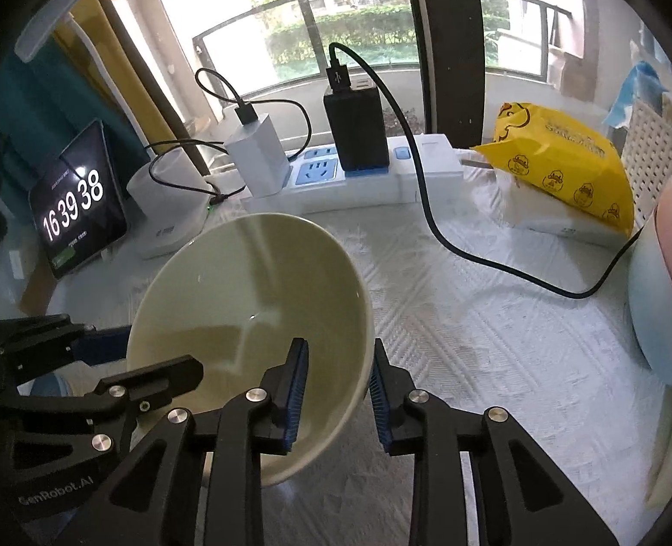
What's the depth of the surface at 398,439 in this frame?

2.5 inches

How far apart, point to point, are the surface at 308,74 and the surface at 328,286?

71.7 inches

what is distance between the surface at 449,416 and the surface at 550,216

6.6 inches

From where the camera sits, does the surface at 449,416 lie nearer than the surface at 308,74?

yep

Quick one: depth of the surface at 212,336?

5.5 inches

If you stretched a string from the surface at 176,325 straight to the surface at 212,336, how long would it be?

0.9 inches

